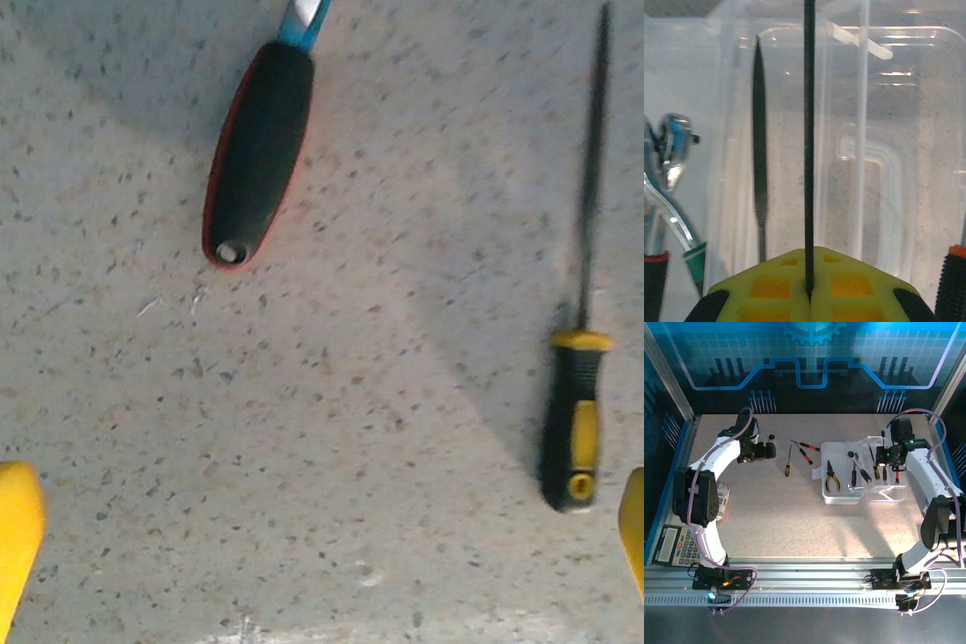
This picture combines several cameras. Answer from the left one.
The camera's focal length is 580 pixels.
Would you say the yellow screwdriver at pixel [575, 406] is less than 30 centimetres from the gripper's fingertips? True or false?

true

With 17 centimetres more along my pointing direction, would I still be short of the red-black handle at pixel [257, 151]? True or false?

false

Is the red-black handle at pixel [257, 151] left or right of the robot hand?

left

